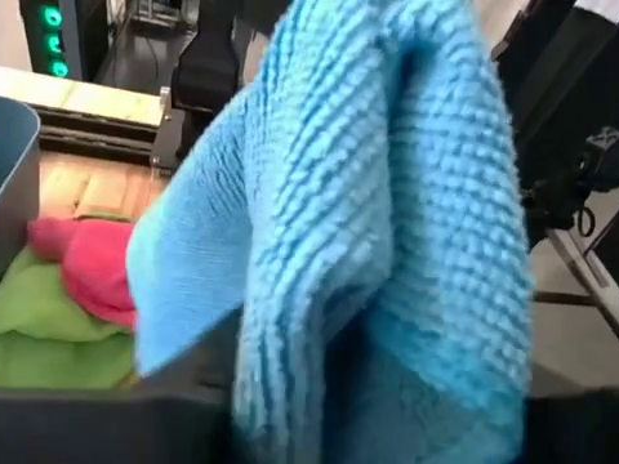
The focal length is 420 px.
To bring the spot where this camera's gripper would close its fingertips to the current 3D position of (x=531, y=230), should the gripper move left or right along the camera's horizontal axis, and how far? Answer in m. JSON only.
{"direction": "right", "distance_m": 0.391}

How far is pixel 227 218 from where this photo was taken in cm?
10.5

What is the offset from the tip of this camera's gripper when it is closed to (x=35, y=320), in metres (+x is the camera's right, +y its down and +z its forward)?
(-0.227, 0.051, 0.216)

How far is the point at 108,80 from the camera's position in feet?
6.452

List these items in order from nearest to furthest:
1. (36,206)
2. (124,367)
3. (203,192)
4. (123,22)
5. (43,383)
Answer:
(203,192) < (43,383) < (124,367) < (36,206) < (123,22)

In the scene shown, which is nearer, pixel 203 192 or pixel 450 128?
pixel 450 128

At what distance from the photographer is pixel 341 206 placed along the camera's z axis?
0.199 ft

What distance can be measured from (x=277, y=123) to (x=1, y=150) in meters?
0.492

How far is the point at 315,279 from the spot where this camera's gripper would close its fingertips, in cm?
5.3

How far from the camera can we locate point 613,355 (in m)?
1.824

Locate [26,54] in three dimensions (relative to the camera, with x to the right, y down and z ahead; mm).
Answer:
(-1551, -972, 2231)

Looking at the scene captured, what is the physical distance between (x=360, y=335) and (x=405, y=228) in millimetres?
19

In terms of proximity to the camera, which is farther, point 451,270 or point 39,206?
point 39,206

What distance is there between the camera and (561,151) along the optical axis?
0.708m

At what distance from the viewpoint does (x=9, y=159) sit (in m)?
0.441

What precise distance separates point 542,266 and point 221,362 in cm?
237.2

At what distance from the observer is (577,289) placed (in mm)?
2056

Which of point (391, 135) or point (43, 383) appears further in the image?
point (43, 383)

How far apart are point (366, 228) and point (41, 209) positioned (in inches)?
20.54

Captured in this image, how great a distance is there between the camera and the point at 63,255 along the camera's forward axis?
391 millimetres

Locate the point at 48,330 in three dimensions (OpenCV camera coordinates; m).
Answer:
(-0.213, 0.081, 0.332)

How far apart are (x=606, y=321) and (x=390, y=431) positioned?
2381 millimetres

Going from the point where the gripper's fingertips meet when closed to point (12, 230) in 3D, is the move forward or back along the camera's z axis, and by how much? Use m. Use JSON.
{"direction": "forward", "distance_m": 0.256}

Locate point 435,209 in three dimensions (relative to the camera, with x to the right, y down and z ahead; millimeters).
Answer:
(19, -3, 63)

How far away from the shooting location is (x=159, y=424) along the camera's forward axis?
34 millimetres

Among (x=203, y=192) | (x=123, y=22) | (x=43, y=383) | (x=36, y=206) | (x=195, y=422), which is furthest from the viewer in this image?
(x=123, y=22)

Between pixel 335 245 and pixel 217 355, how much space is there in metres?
0.027
